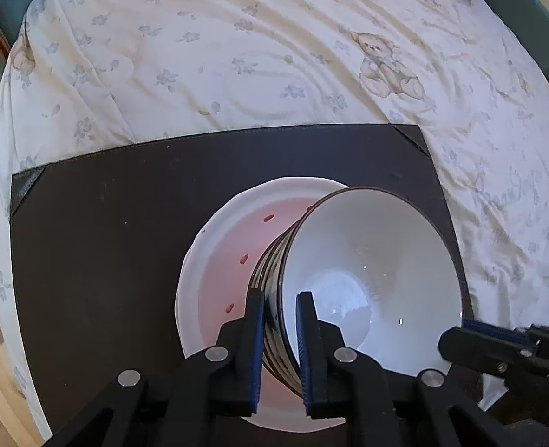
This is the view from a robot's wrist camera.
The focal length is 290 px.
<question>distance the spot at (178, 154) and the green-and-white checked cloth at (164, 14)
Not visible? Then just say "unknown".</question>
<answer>unknown</answer>
<question>Which is farther out, the spot at (51, 236) or the teddy-bear sheet at (277, 45)? Not visible? Then just say "unknown".</question>
<answer>the teddy-bear sheet at (277, 45)</answer>
<question>what is distance between the spot at (414, 177) and the pink strawberry plate at (221, 254)
Not visible? Then just say "unknown".</question>
<answer>~24.2 centimetres</answer>
<question>Which one is less deep in the scene, the spot at (258, 155) or the spot at (307, 205)?</question>
<answer>the spot at (307, 205)</answer>
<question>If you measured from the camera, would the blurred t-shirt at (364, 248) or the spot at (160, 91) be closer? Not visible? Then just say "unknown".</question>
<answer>unknown</answer>
<question>Locate the dark mat with one point. Not visible? Then just say "unknown".</question>
<answer>(101, 231)</answer>
